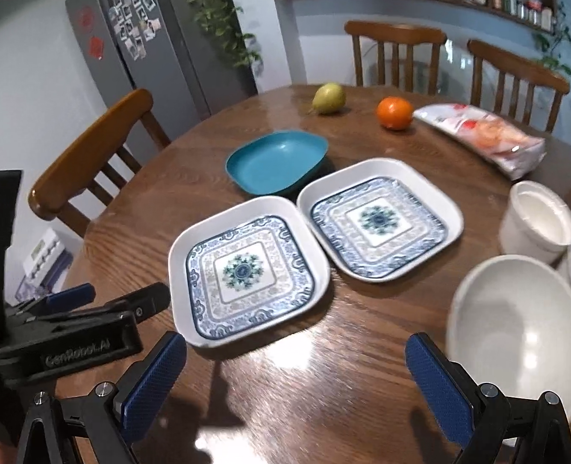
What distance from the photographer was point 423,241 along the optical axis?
0.24 metres

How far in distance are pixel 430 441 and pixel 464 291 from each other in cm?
11.5

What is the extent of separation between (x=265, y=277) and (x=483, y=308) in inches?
7.76

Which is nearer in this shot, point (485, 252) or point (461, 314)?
point (461, 314)

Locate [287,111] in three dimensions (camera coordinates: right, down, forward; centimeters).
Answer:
(0.3, -24.9, 50.3)

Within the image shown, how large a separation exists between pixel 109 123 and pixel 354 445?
0.72 metres

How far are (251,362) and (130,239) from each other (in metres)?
0.26

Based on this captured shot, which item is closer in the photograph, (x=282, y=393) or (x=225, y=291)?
(x=282, y=393)

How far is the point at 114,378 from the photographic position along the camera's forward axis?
0.655 ft

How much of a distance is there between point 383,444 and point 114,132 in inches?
28.51

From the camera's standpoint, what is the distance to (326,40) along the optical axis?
3.718 feet

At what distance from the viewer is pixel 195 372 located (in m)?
0.20

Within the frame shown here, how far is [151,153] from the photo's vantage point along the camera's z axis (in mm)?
1464

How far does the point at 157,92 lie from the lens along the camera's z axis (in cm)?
110.4

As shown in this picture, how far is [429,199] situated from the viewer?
0.865 ft

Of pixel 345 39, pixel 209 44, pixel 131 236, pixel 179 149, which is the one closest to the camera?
pixel 131 236

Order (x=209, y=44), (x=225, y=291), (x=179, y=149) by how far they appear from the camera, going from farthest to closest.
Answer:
1. (x=209, y=44)
2. (x=179, y=149)
3. (x=225, y=291)

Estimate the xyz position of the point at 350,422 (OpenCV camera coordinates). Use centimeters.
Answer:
(4.7, 13.7, 15.0)

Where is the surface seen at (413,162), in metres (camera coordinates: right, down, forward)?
(0.174, -0.099, 0.326)

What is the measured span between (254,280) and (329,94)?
360 millimetres

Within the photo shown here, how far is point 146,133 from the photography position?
1329 millimetres

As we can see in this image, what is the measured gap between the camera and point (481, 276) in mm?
149

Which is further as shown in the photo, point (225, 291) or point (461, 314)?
point (225, 291)
